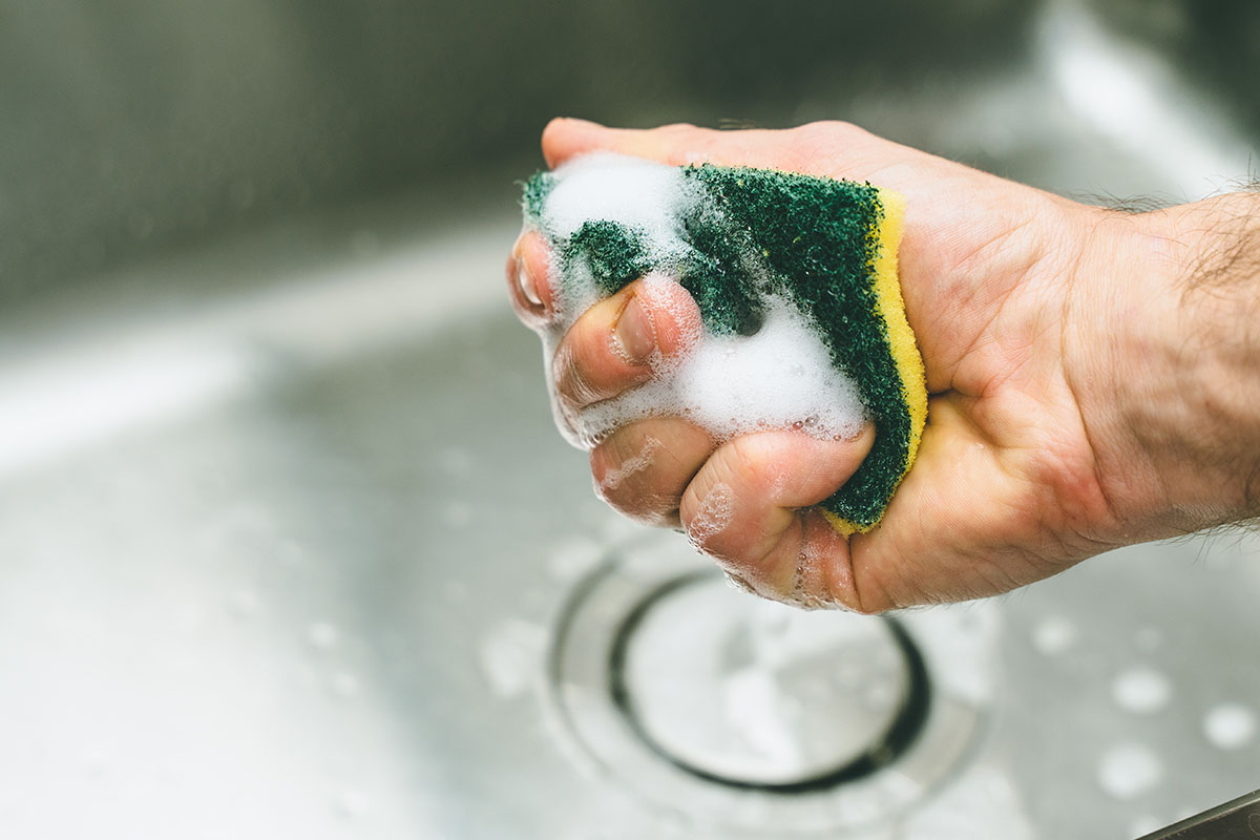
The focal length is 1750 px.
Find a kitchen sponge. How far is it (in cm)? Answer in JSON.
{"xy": [750, 301], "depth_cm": 36.7}
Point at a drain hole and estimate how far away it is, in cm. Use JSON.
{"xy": [767, 688], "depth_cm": 44.3}
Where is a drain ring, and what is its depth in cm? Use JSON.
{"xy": [813, 781], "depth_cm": 42.5}
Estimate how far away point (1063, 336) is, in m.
0.362
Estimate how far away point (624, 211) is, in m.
0.372
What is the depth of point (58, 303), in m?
0.510
